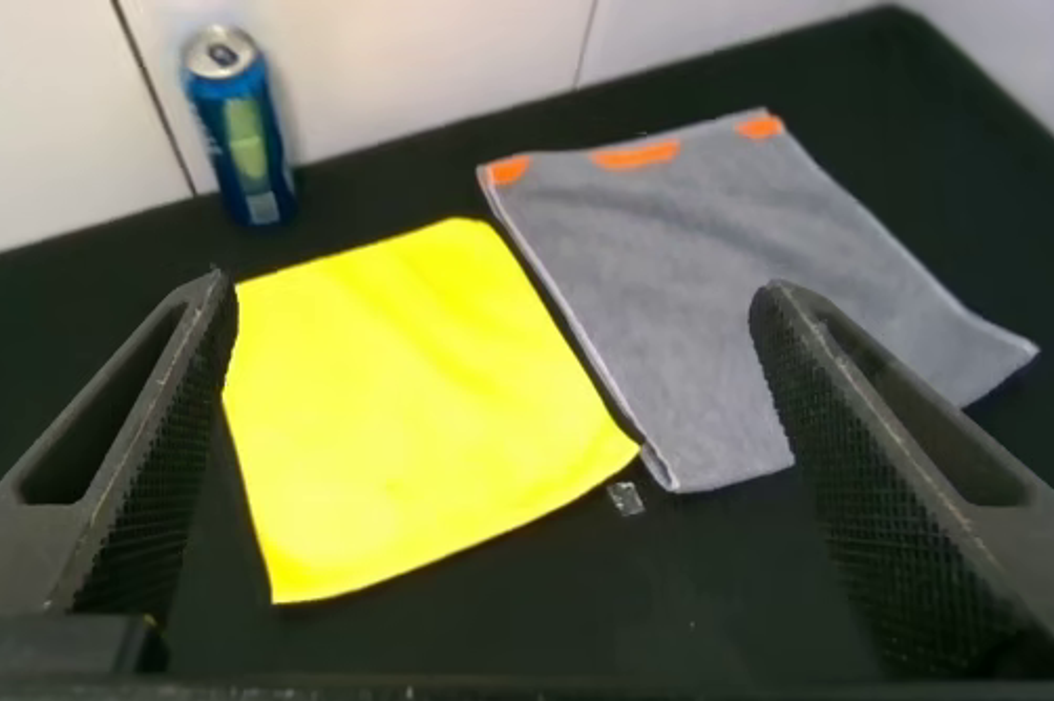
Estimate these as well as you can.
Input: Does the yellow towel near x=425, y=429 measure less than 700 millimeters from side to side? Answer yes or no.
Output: Yes
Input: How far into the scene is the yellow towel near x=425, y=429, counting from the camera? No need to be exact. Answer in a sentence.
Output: The depth is 535 millimeters.
